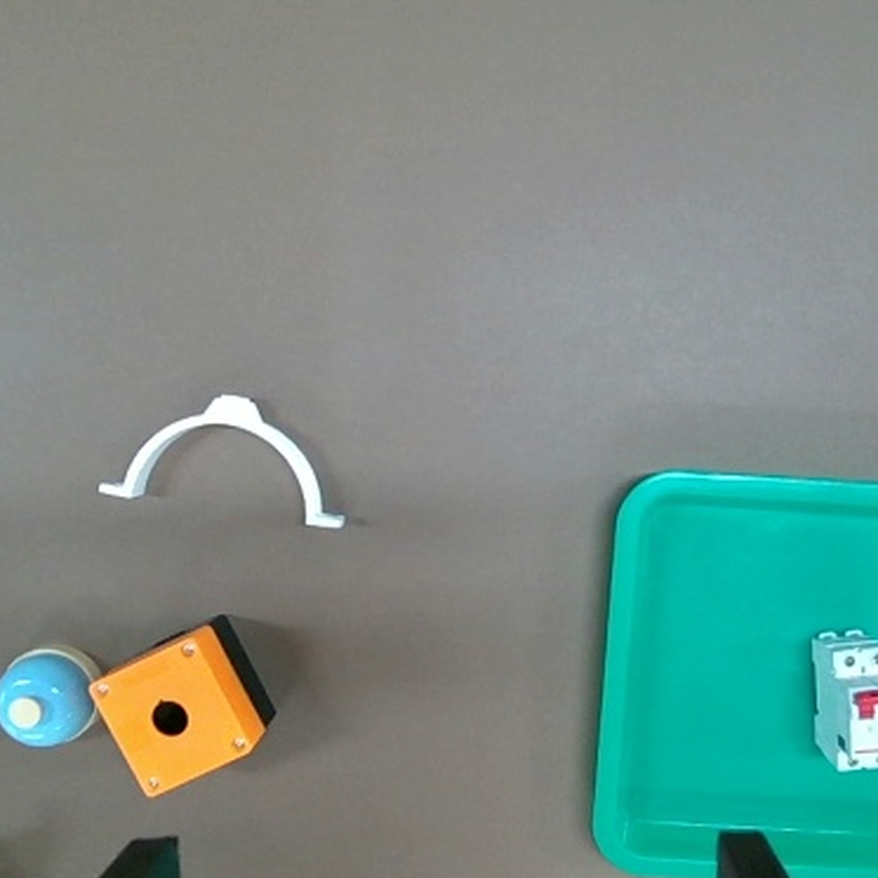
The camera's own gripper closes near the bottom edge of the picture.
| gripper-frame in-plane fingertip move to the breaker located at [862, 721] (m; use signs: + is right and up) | +0.218, -0.099 |
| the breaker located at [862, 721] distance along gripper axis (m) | 0.350 |
